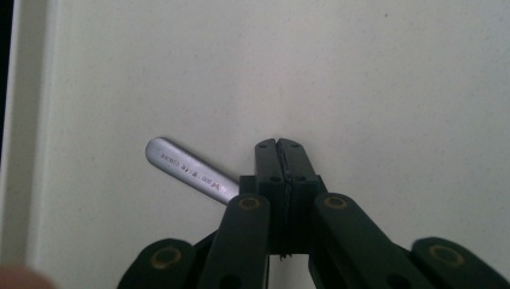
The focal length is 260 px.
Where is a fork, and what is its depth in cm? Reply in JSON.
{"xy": [187, 169], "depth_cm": 11.5}
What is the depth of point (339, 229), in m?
0.06
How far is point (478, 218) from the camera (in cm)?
10.1
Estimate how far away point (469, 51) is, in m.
0.10
